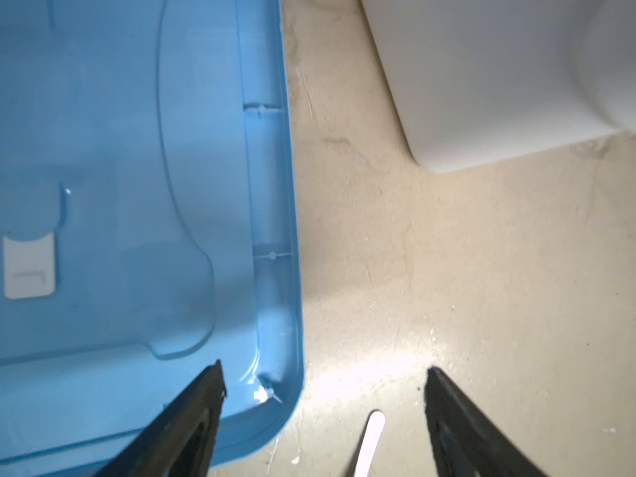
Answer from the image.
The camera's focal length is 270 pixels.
Q: Looking down the gripper's axis, how far ahead of the tips is the blue lid @ (101, 165) (cm)?
A: 7 cm
Q: Determine the left-right offset of the blue lid @ (101, 165) from the fingertips. Answer in cm.
A: 11 cm to the left
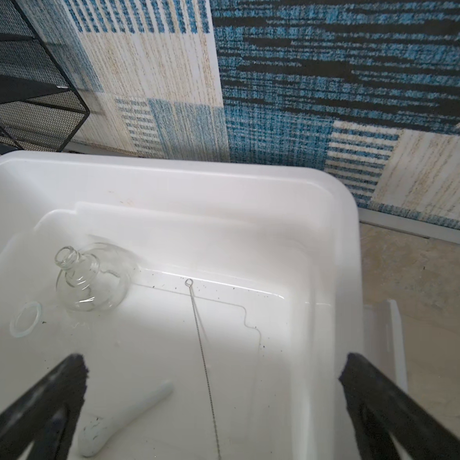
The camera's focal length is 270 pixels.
Q: Looking down the gripper's axis, how far ahead of the tips is the white pestle @ (123, 417) (cm)?
A: 10 cm
Q: Determine the left-right offset of the white pestle @ (123, 417) from the fingertips. Answer in cm.
A: 9 cm to the left
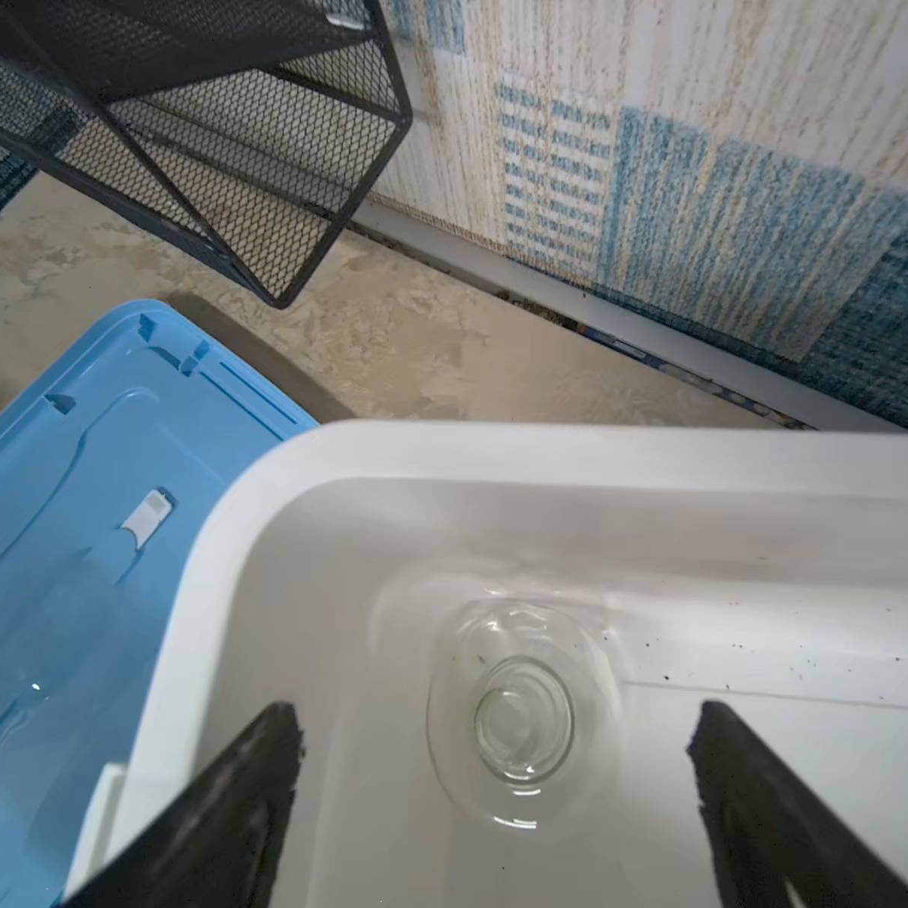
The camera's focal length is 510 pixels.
Q: Looking down the gripper's axis, how far ahead of the tips is the white bin @ (565, 456) (cm)?
A: 3 cm
